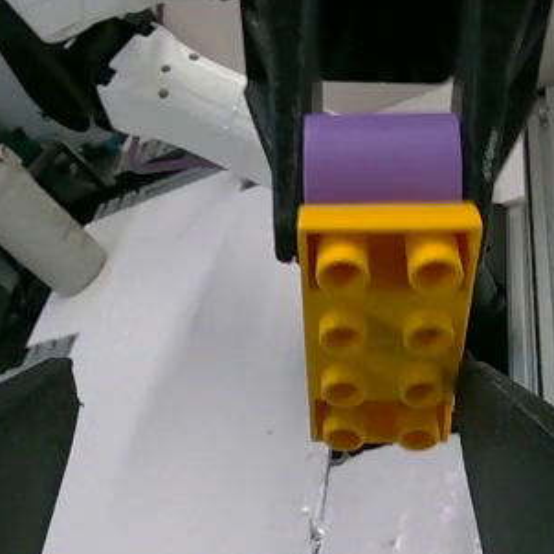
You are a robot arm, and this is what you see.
<question>Measuring sideways from the yellow brick at pixel 391,329, which edge of the frame, right or left, could a ruler reach only in the longest distance?</question>
<answer>left</answer>
<question>Moving the yellow brick at pixel 391,329 the least distance sideways to touch a side border, which border, left or right, would it touch?</question>
<answer>right</answer>
